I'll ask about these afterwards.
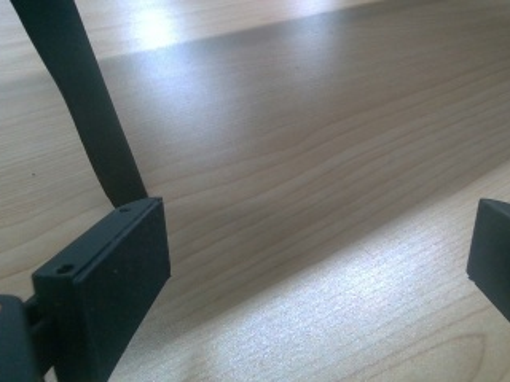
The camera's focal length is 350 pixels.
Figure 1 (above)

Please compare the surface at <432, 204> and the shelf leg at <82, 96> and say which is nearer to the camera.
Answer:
Closer: the shelf leg at <82, 96>
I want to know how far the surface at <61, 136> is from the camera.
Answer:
Depth: 20.4 cm.
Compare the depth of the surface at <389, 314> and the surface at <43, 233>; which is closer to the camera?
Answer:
The surface at <389, 314>, it seems.
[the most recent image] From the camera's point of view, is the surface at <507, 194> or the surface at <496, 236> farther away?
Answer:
The surface at <507, 194> is the farther one.
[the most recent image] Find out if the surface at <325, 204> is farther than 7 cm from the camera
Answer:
Yes
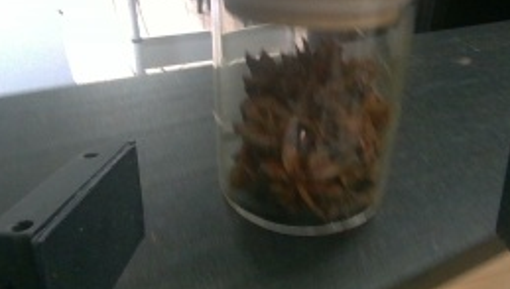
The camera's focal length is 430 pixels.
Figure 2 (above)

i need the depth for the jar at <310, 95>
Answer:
It's 12.1 cm away.
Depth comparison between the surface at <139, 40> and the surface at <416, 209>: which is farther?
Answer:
the surface at <139, 40>
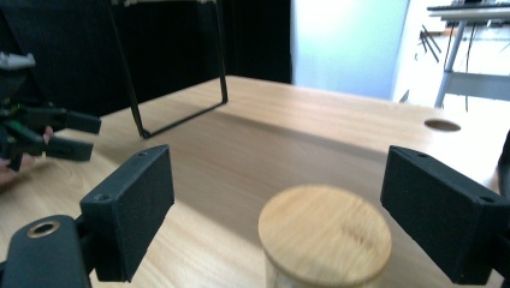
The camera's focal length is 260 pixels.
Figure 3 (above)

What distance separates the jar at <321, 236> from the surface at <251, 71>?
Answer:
163.9 cm or so.
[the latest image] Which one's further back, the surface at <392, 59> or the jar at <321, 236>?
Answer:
The surface at <392, 59> is deeper.
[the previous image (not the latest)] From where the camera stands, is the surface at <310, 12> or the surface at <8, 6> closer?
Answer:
The surface at <310, 12>, it seems.
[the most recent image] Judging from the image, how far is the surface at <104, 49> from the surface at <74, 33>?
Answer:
That's roughly 12.1 cm.
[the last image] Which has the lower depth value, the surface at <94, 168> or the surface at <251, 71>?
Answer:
Pretty sure it's the surface at <94, 168>.
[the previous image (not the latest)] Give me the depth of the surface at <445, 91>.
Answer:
Roughly 24.8 cm.
